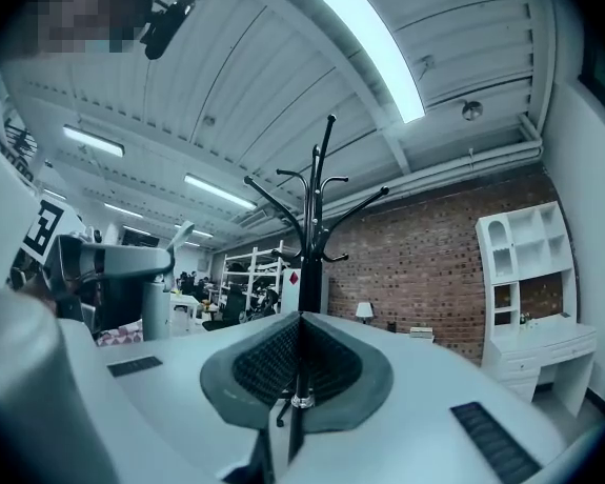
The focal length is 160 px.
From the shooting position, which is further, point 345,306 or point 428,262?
point 345,306

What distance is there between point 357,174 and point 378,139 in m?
0.67

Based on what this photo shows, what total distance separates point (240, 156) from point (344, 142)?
4.647ft

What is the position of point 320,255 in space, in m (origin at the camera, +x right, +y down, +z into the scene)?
(0.044, 0.033, 0.393)

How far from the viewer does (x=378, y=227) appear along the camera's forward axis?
220.1 cm

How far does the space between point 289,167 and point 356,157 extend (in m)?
0.95

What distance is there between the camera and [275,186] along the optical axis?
2.63m

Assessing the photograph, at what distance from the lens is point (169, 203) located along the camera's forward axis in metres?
3.20

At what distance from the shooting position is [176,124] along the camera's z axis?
135.7 centimetres

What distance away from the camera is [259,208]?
129.13 inches

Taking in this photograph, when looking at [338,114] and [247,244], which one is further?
[247,244]

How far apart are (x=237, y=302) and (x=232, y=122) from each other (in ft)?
9.88

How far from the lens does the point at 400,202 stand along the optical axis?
79.59 inches

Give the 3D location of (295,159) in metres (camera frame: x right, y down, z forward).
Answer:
(-0.098, -1.123, 1.998)

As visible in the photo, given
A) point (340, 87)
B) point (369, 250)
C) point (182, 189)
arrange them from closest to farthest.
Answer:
point (340, 87) < point (369, 250) < point (182, 189)

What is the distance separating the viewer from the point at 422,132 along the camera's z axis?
4.261 feet

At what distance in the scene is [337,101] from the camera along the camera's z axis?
1169 mm

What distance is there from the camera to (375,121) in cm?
117.8

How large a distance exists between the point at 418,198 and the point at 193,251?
609.0 centimetres

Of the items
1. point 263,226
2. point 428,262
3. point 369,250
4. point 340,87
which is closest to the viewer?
point 340,87

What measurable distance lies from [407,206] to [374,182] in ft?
2.21

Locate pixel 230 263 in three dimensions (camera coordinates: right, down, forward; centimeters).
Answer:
(-219.0, 67.8, 462.2)

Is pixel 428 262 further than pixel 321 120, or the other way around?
pixel 428 262
